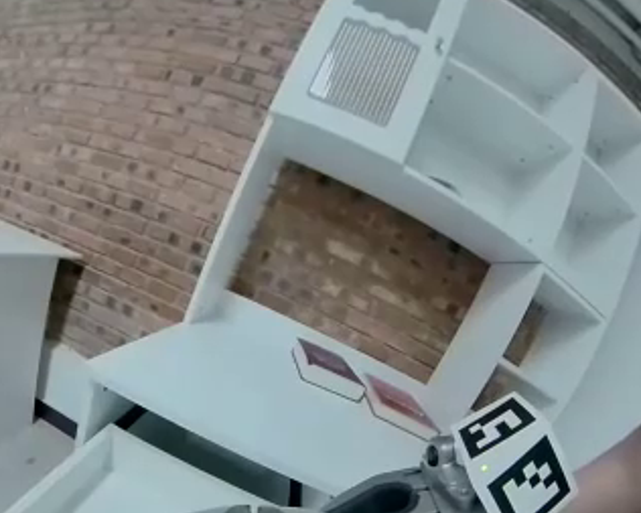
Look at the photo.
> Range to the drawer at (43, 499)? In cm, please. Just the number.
17.7
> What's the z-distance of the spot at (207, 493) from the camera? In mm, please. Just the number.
341
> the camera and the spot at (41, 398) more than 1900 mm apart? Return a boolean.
false
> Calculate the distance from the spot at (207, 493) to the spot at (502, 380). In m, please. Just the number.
0.990
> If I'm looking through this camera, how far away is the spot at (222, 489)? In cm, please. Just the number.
34.7
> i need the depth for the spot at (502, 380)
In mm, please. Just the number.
940
